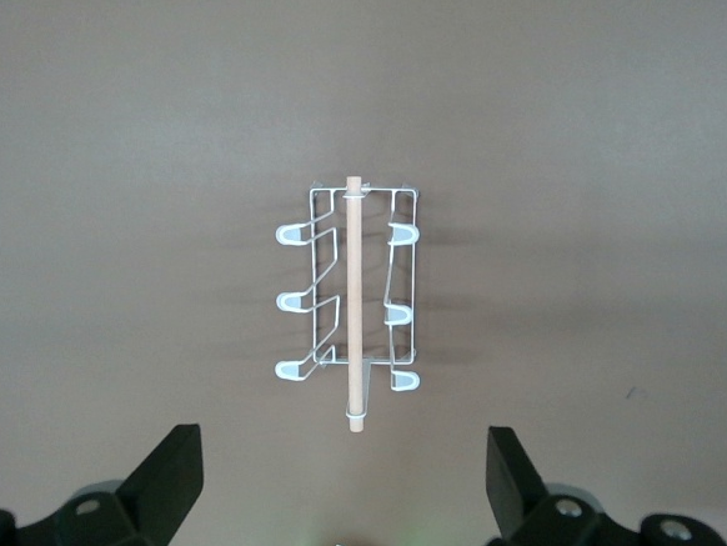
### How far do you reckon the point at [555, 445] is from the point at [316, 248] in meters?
0.425 m

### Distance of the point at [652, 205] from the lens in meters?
0.595 m

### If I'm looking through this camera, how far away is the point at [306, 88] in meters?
0.593 m

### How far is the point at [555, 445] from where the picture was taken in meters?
0.661 m

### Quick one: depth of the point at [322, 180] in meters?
0.612 m

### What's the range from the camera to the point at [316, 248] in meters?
0.626 m

